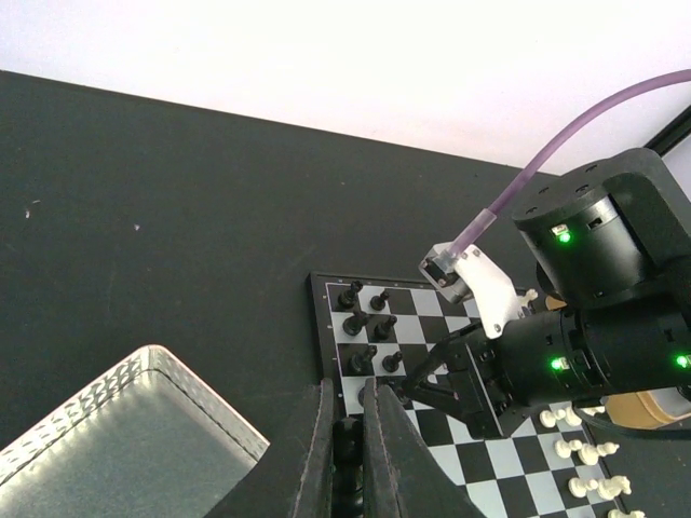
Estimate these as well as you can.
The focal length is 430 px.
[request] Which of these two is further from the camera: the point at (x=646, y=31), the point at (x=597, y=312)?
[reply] Looks like the point at (x=646, y=31).
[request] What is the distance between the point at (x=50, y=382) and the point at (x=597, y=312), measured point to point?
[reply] I get 35.5 cm.
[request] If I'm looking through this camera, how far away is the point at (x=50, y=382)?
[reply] Roughly 29.4 cm from the viewpoint.
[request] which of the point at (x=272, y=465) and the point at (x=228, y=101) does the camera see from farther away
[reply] Probably the point at (x=228, y=101).
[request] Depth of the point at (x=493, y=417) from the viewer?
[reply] That's 25.1 cm.
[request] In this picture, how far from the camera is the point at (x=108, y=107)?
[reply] Close to 47.2 cm.
